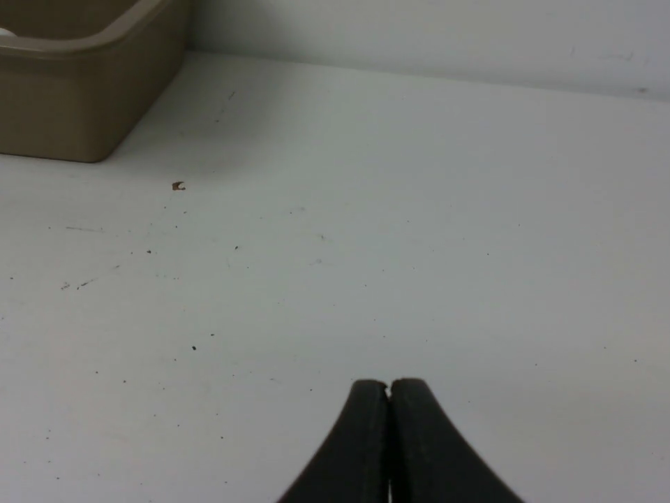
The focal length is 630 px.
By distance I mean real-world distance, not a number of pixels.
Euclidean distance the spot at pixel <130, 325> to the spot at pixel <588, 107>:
42 centimeters
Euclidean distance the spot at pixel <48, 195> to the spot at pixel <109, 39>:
11 centimeters
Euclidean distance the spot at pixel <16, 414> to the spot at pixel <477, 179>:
31 centimeters
